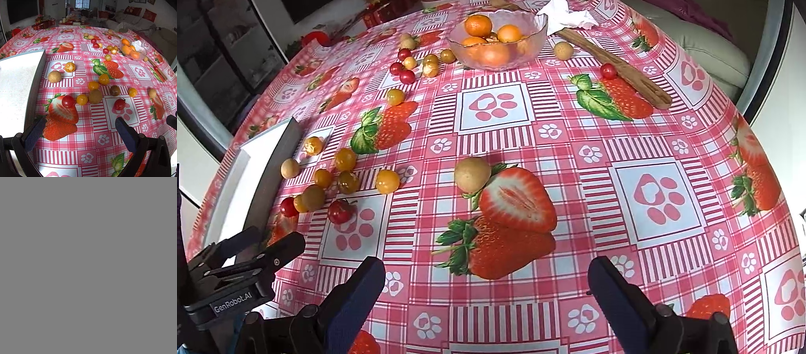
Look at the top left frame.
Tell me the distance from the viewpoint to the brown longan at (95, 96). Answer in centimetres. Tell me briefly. Along the camera's viewing axis, the brown longan at (95, 96) is 14.0 centimetres out.
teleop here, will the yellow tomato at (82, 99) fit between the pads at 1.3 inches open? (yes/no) yes
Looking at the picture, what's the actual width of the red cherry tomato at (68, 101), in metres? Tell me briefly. The red cherry tomato at (68, 101) is approximately 0.022 metres in width.
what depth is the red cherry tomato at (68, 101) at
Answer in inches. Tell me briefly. The distance from the camera to the red cherry tomato at (68, 101) is 5.4 inches.
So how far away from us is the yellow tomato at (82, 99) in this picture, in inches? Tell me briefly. The distance between the lens and the yellow tomato at (82, 99) is 5.5 inches.
